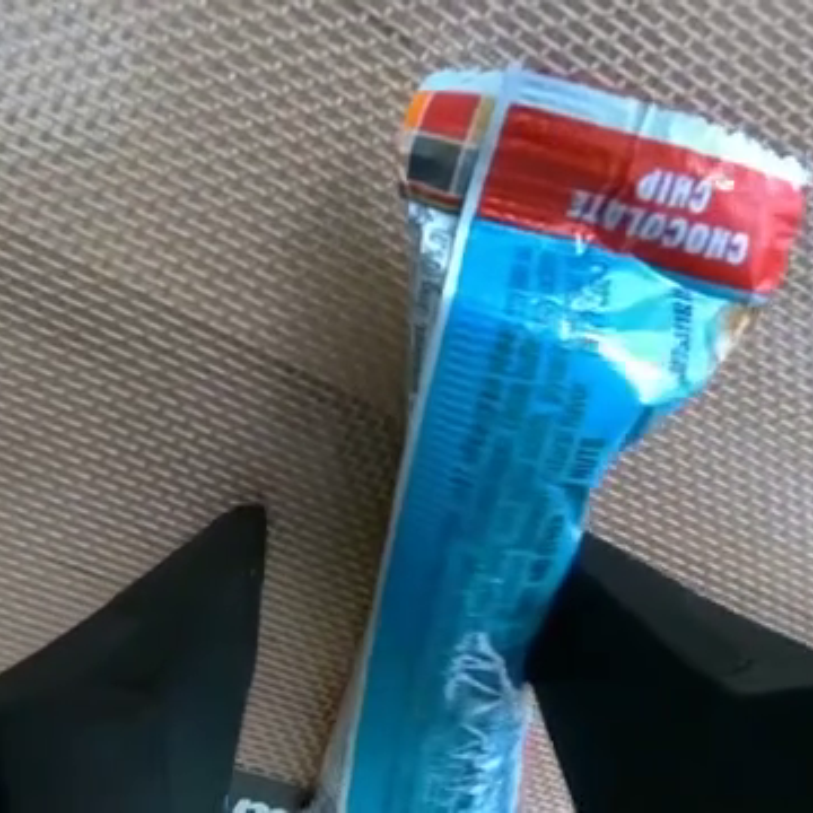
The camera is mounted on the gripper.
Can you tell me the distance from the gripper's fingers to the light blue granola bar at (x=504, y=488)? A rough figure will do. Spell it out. four centimetres
